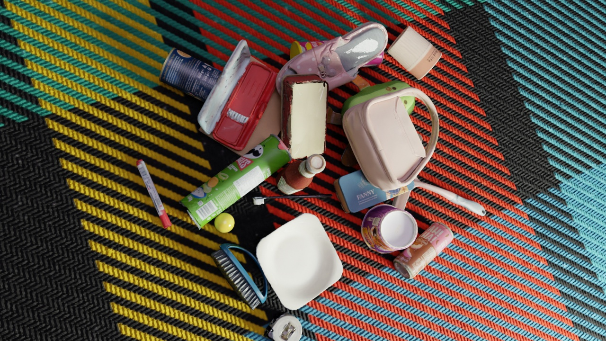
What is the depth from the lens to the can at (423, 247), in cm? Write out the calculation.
Opposite edges: (399, 272), (448, 227)
Real size parallel to the image plane: about 15.3 cm
Apparent size = sqrt((448 - 399)^2 + (272 - 227)^2) = 67 px
Focal length: about 430 px
Distance = focal length * real size / apparent size = 430 * 15.3 / 67 = 98.2 cm
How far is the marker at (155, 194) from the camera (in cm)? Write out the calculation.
Opposite edges: (138, 159), (168, 227)
Real size parallel to the image plane: about 14.7 cm
Apparent size = sqrt((168 - 138)^2 + (227 - 159)^2) = 74 px
Distance = focal length * real size / apparent size = 430 * 14.7 / 74 = 85.4 cm
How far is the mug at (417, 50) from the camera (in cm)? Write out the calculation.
Opposite edges: (397, 37), (432, 68)
Real size parallel to the image plane: about 11.6 cm
Apparent size = sqrt((432 - 397)^2 + (68 - 37)^2) = 47 px
Distance = focal length * real size / apparent size = 430 * 11.6 / 47 = 106.1 cm
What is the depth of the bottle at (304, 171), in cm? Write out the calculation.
Opposite edges: (319, 154), (282, 192)
Real size parallel to the image plane: about 10.6 cm
Apparent size = sqrt((319 - 282)^2 + (192 - 154)^2) = 53 px
Distance = focal length * real size / apparent size = 430 * 10.6 / 53 = 86.0 cm
